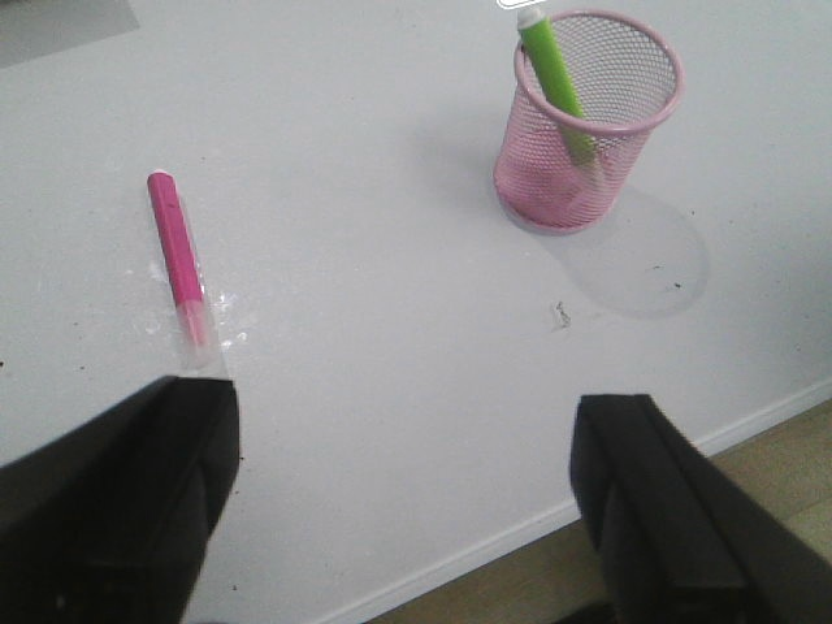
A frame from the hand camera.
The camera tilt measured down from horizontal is 65°.
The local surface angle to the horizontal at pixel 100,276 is 0°.
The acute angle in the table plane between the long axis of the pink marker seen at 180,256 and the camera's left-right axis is 71°.
